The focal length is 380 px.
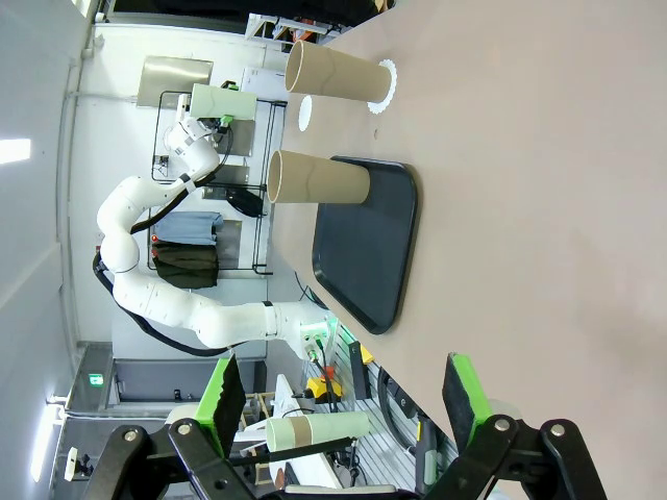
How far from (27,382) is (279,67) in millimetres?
4248

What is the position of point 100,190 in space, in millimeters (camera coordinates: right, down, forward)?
(-2646, -818, 3637)

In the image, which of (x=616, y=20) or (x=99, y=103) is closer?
(x=616, y=20)

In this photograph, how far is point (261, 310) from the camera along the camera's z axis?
105.3cm

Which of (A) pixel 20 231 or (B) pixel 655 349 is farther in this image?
(A) pixel 20 231

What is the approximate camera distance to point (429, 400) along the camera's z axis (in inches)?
18.40

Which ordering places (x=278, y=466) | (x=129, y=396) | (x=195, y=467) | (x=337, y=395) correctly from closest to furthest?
(x=195, y=467) < (x=337, y=395) < (x=278, y=466) < (x=129, y=396)

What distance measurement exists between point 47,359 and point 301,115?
3.770m

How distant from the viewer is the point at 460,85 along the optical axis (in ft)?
1.366

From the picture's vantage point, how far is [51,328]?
3172mm

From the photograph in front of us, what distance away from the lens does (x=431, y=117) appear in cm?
47.2

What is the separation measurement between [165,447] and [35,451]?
383.8 centimetres

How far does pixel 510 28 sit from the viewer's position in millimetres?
330

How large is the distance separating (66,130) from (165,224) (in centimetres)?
159.1

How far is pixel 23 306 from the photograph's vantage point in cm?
236.9

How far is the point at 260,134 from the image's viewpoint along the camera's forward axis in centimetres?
416.7

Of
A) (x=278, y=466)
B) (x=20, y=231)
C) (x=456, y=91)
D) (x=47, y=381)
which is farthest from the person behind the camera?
(x=47, y=381)

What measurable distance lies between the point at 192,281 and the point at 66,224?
64.92 inches

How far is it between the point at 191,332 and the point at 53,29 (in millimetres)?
3736

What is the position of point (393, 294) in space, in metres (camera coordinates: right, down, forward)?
(0.086, 0.047, 0.552)

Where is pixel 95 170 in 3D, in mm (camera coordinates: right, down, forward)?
(-2687, -1035, 3551)

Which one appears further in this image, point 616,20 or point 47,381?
point 47,381

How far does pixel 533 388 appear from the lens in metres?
0.321
